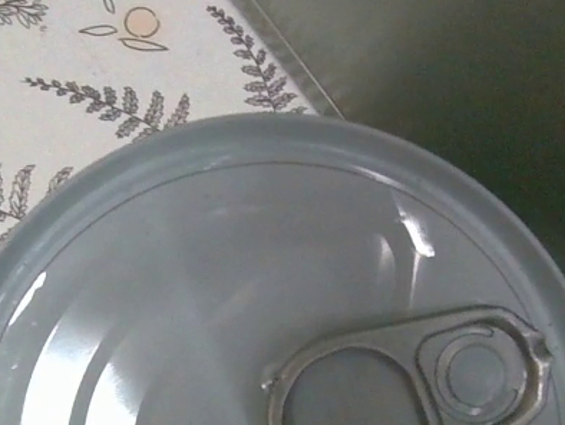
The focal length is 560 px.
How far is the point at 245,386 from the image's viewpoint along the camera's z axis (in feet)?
0.208

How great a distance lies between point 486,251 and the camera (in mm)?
70

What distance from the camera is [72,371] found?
0.064 metres

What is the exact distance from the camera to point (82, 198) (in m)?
0.070

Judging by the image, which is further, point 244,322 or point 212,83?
point 212,83

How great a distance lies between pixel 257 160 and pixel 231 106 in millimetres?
57

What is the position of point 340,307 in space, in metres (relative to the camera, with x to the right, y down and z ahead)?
(0.007, 0.011, 0.067)

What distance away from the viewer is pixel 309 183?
0.233 feet

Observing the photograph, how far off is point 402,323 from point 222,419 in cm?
2.4

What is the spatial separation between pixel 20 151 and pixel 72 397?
0.072 metres

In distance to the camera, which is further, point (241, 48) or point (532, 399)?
point (241, 48)

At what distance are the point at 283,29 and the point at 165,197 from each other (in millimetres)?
64

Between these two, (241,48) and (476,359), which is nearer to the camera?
(476,359)

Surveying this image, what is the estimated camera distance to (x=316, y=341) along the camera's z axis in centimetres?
6.5

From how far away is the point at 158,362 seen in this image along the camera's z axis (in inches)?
2.51

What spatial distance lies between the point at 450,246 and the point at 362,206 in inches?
0.48

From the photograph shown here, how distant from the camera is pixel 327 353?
0.064 m

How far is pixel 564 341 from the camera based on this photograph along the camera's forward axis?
6.9 cm

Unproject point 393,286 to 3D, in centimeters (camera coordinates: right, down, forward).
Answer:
(1.3, 0.9, 6.8)

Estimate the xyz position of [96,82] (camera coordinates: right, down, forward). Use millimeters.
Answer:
(-41, -28, 122)

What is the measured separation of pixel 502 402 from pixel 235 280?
0.035 metres
